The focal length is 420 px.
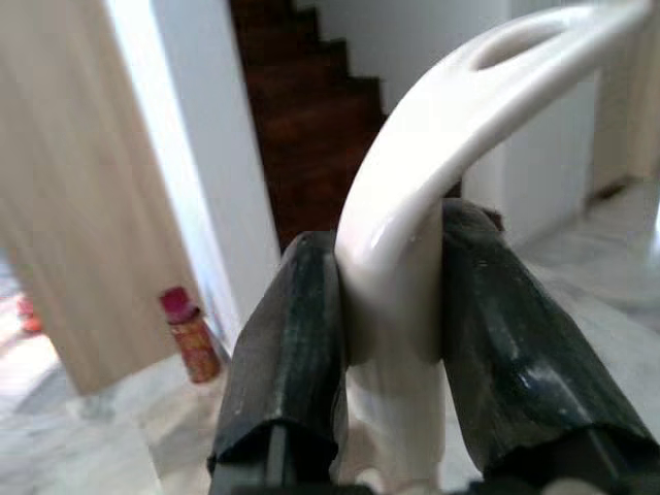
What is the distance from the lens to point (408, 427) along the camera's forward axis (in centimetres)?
9.1

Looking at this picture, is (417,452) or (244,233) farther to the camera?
(244,233)

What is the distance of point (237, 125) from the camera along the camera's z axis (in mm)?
915

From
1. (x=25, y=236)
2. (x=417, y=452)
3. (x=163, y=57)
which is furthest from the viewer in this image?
(x=25, y=236)

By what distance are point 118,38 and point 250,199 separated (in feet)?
1.855

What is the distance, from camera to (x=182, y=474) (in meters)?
1.013

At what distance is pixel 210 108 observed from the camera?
886 millimetres

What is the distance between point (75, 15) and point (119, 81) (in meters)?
0.165

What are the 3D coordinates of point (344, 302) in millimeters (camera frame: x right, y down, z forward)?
(3, 11, 77)

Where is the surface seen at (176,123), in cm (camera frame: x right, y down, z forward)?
(-32.3, -25.3, 87.9)

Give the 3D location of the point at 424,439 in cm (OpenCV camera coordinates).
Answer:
(2.2, 4.5, 9.6)

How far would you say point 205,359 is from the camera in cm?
127.4

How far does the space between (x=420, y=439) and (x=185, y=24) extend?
37.03 inches

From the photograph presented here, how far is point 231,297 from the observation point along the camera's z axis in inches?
39.89

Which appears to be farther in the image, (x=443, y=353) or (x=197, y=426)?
(x=197, y=426)

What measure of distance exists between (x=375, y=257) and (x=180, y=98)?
90.5 cm

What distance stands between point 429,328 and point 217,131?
35.54 inches

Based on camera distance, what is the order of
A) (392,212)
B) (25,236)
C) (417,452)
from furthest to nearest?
(25,236) → (417,452) → (392,212)

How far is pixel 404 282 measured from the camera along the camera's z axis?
0.068m

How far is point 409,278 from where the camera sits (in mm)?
68

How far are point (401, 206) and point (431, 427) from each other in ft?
0.195

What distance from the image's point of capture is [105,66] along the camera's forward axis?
3.557 feet

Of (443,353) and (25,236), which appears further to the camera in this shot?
(25,236)
